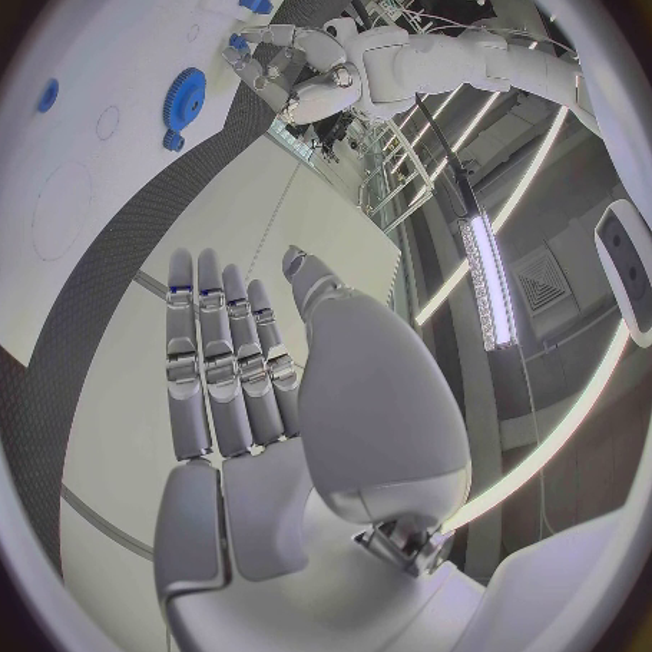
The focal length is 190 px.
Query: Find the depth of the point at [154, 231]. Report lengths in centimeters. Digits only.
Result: 21.7
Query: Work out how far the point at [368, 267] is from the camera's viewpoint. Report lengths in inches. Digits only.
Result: 45.9
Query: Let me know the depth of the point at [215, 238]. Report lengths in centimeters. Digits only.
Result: 81.3
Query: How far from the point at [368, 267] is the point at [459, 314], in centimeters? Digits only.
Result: 127.4
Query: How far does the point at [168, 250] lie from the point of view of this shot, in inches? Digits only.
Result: 28.6
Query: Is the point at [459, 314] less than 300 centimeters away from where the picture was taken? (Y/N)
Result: Y
